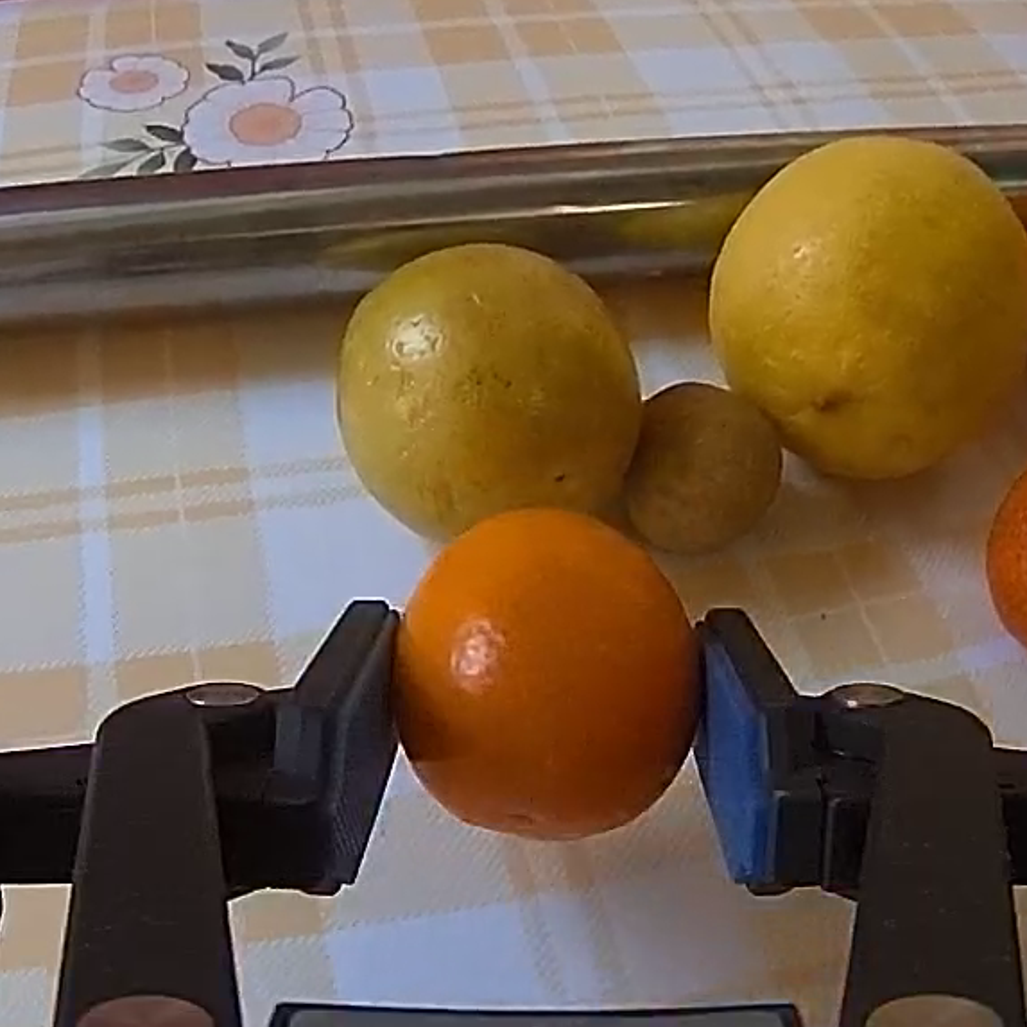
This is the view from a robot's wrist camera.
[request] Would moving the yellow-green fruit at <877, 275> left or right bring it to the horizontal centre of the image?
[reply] Left
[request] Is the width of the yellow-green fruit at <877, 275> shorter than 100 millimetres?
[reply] Yes
